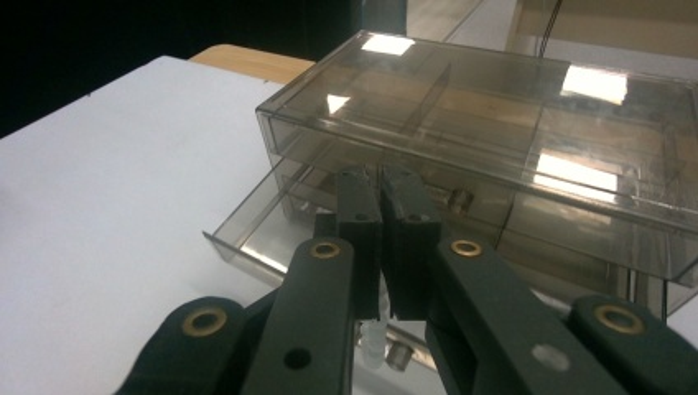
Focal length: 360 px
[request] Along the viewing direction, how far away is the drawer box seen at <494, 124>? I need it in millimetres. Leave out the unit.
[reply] 197
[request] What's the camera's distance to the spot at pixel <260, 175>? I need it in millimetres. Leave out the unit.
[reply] 335
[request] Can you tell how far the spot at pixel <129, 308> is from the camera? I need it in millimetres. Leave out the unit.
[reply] 244
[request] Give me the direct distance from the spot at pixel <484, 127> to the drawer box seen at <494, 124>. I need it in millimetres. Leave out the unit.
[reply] 7
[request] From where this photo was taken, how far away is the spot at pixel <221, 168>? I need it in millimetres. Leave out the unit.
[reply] 345
